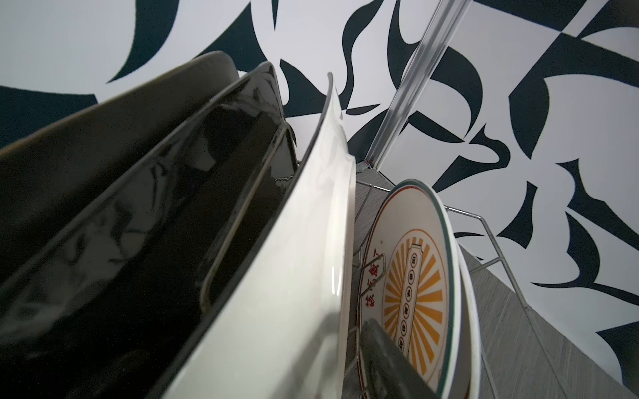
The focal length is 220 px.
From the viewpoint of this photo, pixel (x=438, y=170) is 47.5 cm away.
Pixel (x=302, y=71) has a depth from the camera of 29.1 cm.
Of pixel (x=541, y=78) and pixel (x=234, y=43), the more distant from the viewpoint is pixel (x=541, y=78).
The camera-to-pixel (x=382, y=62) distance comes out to 37.8 cm.
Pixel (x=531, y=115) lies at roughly 34.5 cm from the camera.
